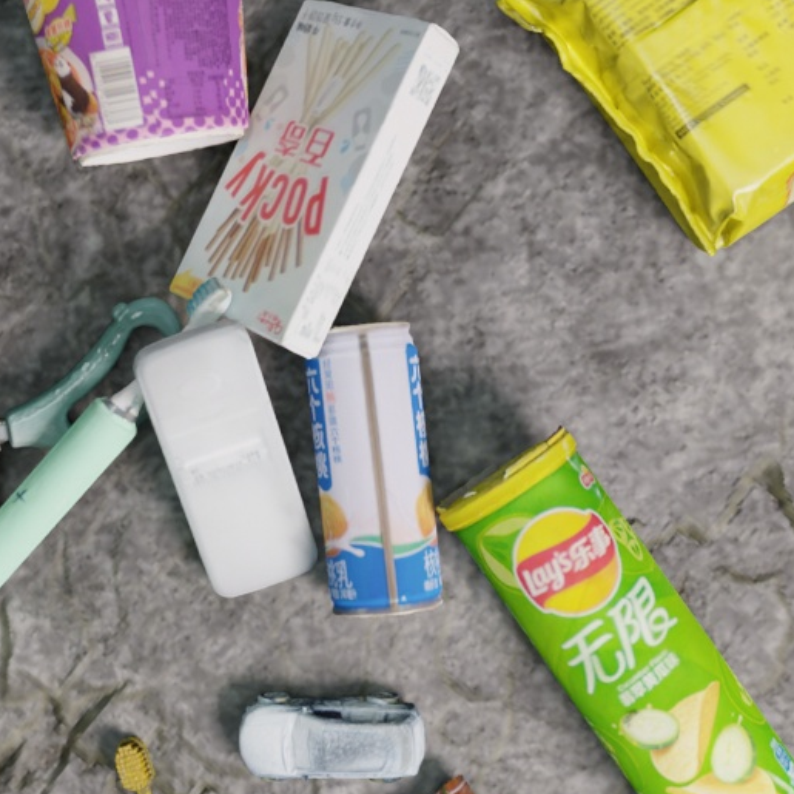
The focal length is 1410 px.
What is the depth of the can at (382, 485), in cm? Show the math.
Endpoints: (357, 325), (389, 614)
True size ≈ 13.7 cm
Size in the image = √((389 − 357)² + (614 − 325)²) = 291 px
Distance from the camera = focal length × true size / size in the image = 1410 × 13.7 / 291 = 66.4 cm
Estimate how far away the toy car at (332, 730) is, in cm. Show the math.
Endpoints: (238, 735), (426, 737)
True size ≈ 9.1 cm
Size in the image = √((426 − 238)² + (737 − 735)²) = 188 px
Distance from the camera = focal length × true size / size in the image = 1410 × 9.1 / 188 = 68.2 cm
